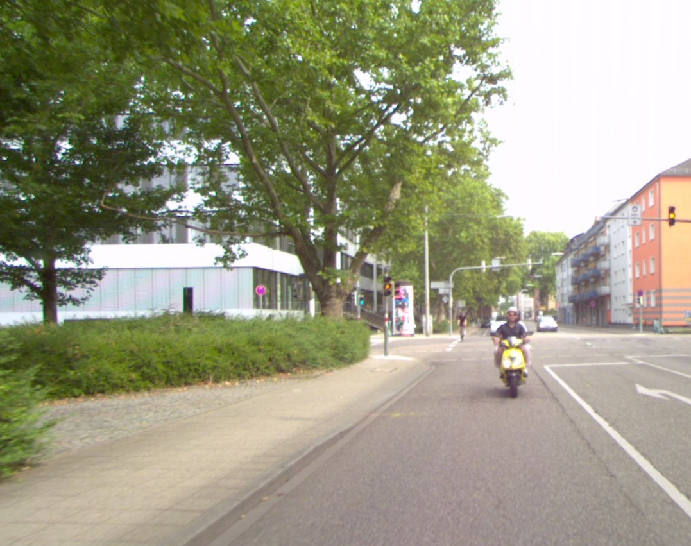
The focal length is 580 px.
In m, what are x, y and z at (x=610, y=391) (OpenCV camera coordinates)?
(5.53, 2.44, 11.14)

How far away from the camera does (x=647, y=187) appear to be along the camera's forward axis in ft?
147

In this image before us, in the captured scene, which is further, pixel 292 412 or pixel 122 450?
pixel 292 412

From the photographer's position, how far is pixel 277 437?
27.3 feet

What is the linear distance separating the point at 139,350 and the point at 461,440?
332 inches

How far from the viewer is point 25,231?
78.4 ft

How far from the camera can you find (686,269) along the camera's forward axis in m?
39.9

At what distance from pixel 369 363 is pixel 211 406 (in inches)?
354

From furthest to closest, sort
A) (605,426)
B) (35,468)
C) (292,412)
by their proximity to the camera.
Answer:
1. (292,412)
2. (605,426)
3. (35,468)

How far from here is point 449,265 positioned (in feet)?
165

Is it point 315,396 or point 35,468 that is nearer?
point 35,468

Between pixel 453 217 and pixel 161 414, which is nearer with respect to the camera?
pixel 161 414

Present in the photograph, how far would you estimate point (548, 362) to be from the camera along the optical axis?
61.1 feet

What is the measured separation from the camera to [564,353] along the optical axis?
22103 millimetres

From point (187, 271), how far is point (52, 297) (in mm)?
21327

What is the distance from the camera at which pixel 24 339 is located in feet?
51.8

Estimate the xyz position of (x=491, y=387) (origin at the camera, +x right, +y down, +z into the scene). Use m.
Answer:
(3.37, 2.62, 12.91)

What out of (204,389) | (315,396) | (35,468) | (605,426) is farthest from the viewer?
(204,389)

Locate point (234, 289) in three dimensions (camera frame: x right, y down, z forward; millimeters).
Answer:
(-7240, 1340, 46129)

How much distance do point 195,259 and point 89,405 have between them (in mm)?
35103

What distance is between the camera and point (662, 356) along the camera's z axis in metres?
18.2

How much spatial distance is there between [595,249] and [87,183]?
188 ft

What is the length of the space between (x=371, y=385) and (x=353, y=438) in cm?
606
